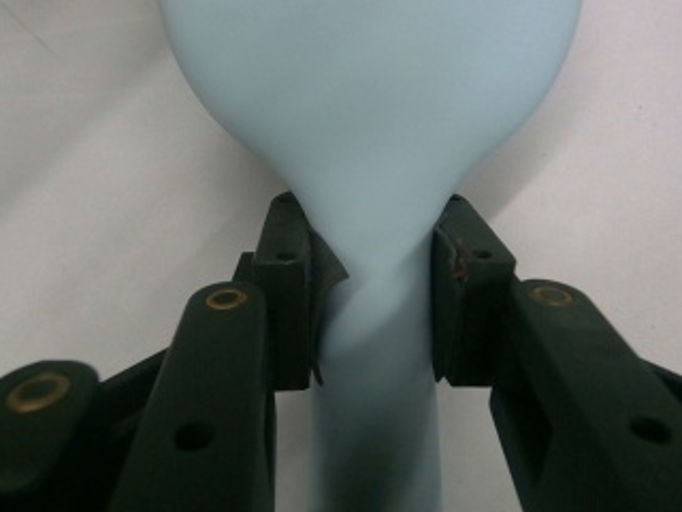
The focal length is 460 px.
**Question:** How far from the camera would you say the hairbrush near (369, 118) is?
**Answer:** 6.9 centimetres, roughly.

**Question:** How far is the point at (467, 346) from me, looking through this camera?
**Answer:** About 7.5 centimetres from the camera.

**Question:** depth from camera for the point at (45, 410)
**Answer:** 5.3 centimetres, roughly.

**Question:** I'd like to know which is nearer the camera: the point at (429, 316) or the point at (203, 154).
**Answer:** That would be the point at (429, 316).

